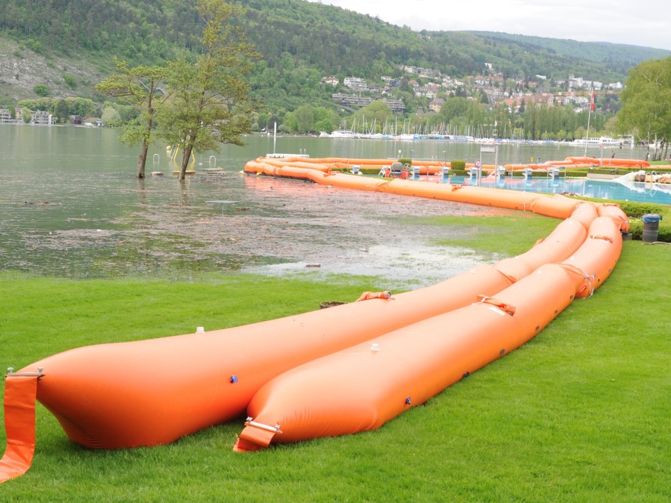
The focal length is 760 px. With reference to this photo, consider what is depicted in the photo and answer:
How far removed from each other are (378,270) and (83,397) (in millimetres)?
10484

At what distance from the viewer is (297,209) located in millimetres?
27704

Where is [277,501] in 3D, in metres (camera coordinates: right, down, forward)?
(-0.41, 1.74, 5.26)

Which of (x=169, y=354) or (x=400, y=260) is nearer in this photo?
(x=169, y=354)

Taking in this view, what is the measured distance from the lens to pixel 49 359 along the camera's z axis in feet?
18.8

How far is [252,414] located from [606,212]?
1824 cm

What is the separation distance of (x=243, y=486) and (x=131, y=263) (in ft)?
36.6

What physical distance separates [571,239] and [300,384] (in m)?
12.2

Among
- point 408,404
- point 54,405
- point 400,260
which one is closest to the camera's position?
point 54,405

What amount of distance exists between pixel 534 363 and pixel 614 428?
2.32 m

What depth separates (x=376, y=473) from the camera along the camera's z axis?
19.1 feet

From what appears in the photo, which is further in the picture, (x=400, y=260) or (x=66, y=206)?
(x=66, y=206)

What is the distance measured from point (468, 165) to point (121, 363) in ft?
163

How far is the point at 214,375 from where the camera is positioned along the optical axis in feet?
21.9

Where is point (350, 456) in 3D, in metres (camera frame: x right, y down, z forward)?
(0.12, 1.67, 6.17)

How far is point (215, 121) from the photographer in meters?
38.9

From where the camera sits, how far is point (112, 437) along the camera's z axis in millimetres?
6039

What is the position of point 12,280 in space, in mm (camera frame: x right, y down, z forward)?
(-5759, 522, 13523)

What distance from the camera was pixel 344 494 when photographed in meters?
5.44

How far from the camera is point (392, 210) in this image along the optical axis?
2834cm

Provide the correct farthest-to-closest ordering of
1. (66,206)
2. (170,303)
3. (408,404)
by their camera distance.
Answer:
(66,206) → (170,303) → (408,404)

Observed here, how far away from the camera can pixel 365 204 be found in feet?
99.4

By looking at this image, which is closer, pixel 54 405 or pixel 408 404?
pixel 54 405
